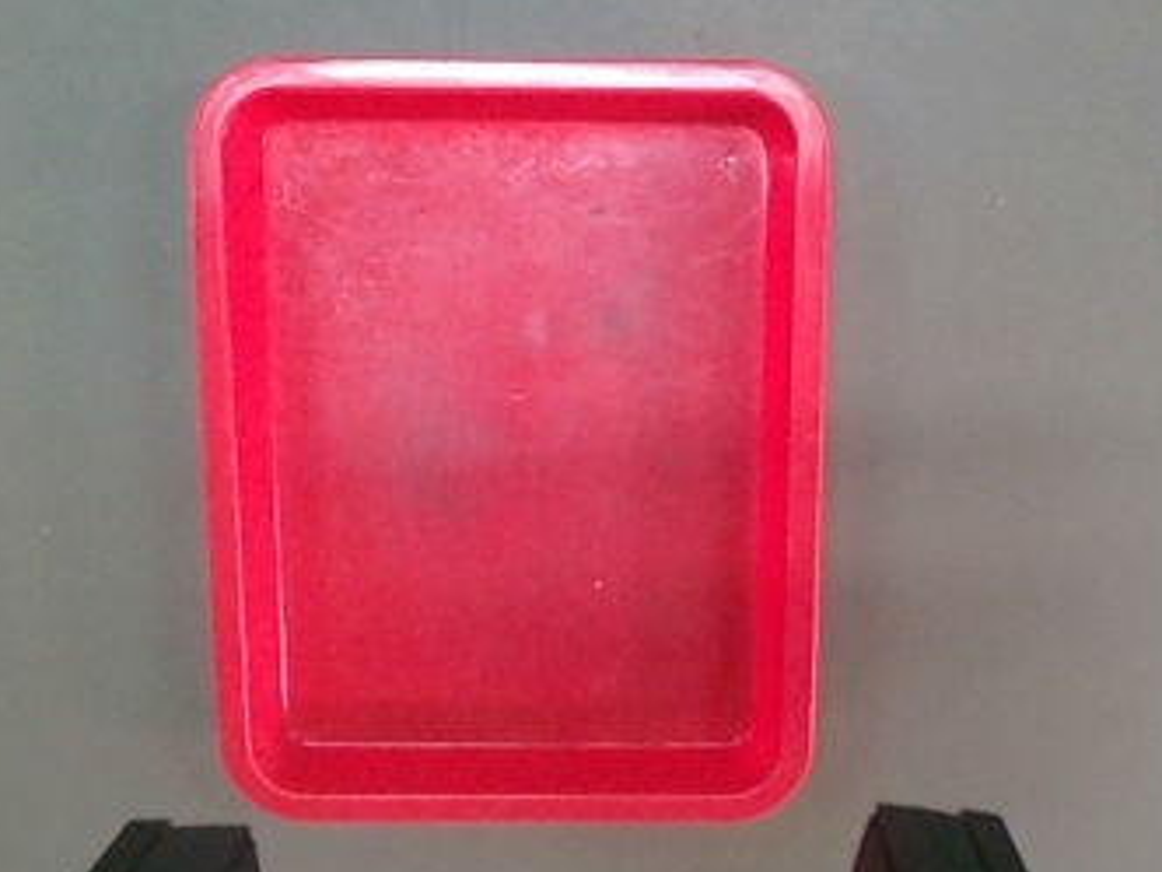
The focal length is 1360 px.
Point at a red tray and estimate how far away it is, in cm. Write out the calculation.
Location: (516, 295)
Edges: (511, 64), (511, 817)
Span in pixels = 817 − 64 = 753 px
Real span ≈ 33.0 cm
Distance from the camera = focal length × real span ÷ span in pixels = 1360 × 33.0 ÷ 753 = 59.6 cm
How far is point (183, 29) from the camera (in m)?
0.58
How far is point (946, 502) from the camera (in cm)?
61.6
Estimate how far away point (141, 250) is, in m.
0.59
